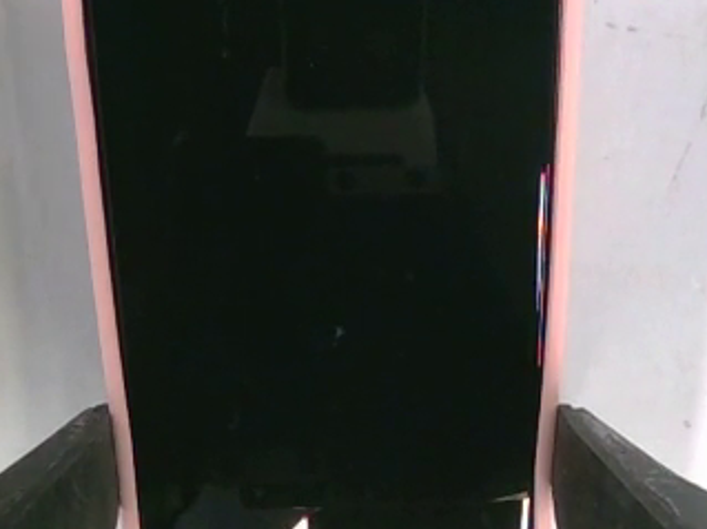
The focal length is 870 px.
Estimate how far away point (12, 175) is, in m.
0.147
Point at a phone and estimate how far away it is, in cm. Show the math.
Location: (324, 67)
Edges: (87, 198), (566, 198)
Size in pixels = 566 - 87 = 479 px
Physical size ≈ 7.0 cm
Distance from the camera = focal length · physical size / size in pixels = 870 · 7.0 / 479 = 12.7 cm
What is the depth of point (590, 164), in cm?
14.0
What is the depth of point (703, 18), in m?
0.133
